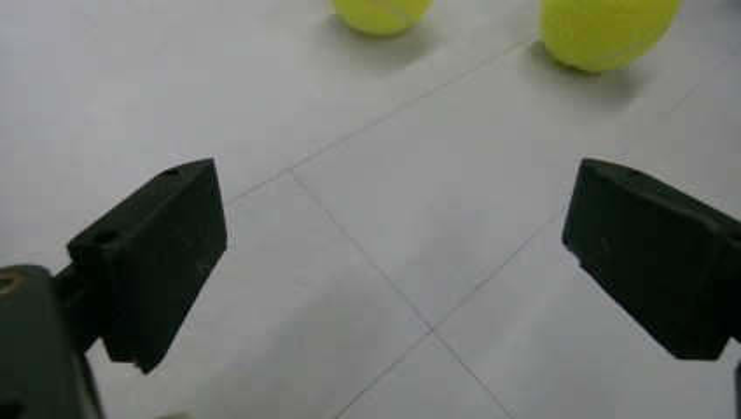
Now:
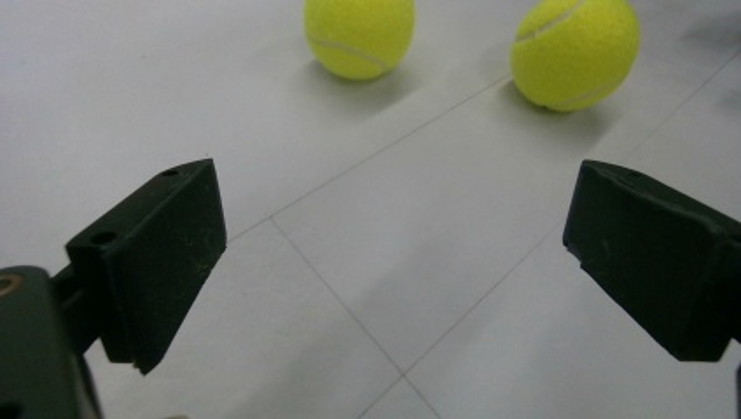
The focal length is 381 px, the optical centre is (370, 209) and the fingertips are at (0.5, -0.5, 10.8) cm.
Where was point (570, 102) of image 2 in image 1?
[603, 59]
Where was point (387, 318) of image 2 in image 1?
[413, 273]
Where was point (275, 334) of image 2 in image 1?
[298, 286]
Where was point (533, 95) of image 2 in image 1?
[563, 53]
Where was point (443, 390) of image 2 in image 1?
[474, 345]
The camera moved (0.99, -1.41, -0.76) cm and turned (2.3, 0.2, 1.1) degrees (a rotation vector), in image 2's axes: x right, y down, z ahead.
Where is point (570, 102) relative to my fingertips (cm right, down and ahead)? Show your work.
Match in image 1: (603, 59)
Lens distortion: small
With the camera's turn undone = (603, 59) rotated by (-2.3, -0.2, -1.1) degrees = (595, 72)
Shift in y = 72 - 102 = -30 px
Pixels from centre = 72 - 209 = -137 px
Depth = (focal length × move down - pixels from centre × move ahead) / shift = (381 × (-1.41) - (-137) × (-0.76)) / (-30) = (-537.21 - 104.12) / (-30) = -641.33 / (-30) = 21.4 cm
Right of the camera ≈ 11.4 cm
Down from the camera ≈ -6.1 cm
Offset = (right, down, depth) - fingertips = (11.4, -6.1, 21.4) - (0.5, -0.5, 10.8) = (10.9, -5.6, 10.6) cm
Between the fingers? no
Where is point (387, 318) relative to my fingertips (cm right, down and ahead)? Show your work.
Match in image 1: (413, 273)
Lens distortion: small
With the camera's turn undone = (413, 273) rotated by (-2.3, -0.2, -1.1) degrees = (413, 288)
Shift in y = 288 - 318 = -30 px
Pixels from centre = 288 - 209 = 79 px
Depth = (focal length × move down - pixels from centre × move ahead) / shift = (381 × (-1.41) - 79 × (-0.76)) / (-30) = (-537.21 - (-60.04)) / (-30) = -477.17 / (-30) = 15.9 cm
Right of the camera = (x - centre x) × depth / focal length = (387 - 370) × 15.9 / 381 = 0.7 cm
Down from the camera = (y - centre y) × depth / focal length = (318 - 209) × 15.9 / 381 = 4.5 cm
Offset = (right, down, depth) - fingertips = (0.7, 4.5, 15.9) - (0.5, -0.5, 10.8) = (0.2, 5.0, 5.1) cm
Between the fingers? no
